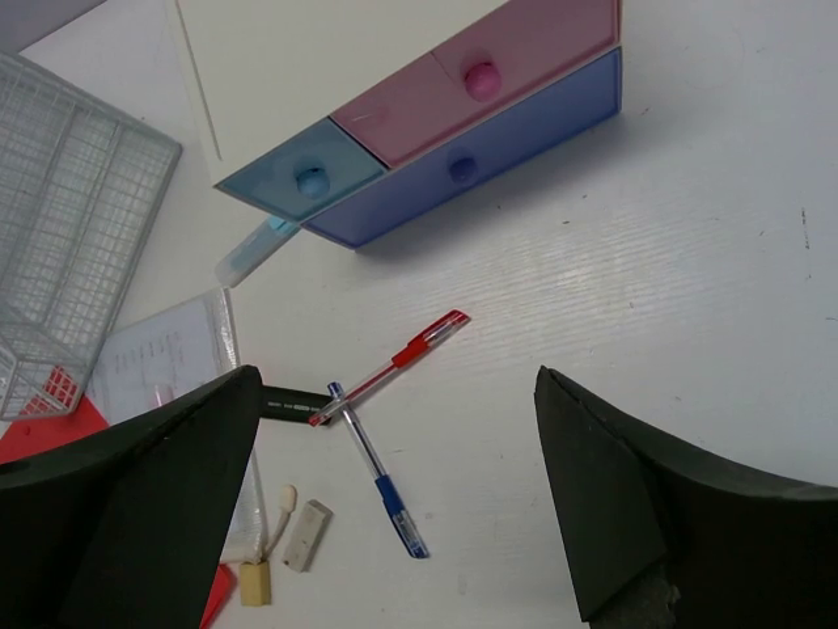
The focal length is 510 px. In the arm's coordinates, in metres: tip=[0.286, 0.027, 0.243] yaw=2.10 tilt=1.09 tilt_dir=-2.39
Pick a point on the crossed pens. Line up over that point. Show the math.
Crossed pens: at (386, 490)
Where the gripper would land: (537, 394)
Offset right in the image ~ -0.114 m
Offset up in the image ~ -0.072 m
Image right, in the arm's axes = (cos(yaw), sin(yaw)) = (cos(2.10), sin(2.10)) = (-0.505, 0.863)
Image up, in the arm's axes = (-sin(yaw), cos(yaw)) = (-0.863, -0.505)
Move = offset right * image right + offset up * image up = -0.114 * (-0.505, 0.863) + (-0.072) * (-0.863, -0.505) = (0.120, -0.062) m
Target = tip + move = (0.286, 0.027) + (0.120, -0.062) = (0.406, -0.035) m
Length of the move = sqrt(0.120**2 + (-0.062)**2) = 0.135 m
Lined up before the move (within 0.02 m)? 0.135 >= 0.02, so no
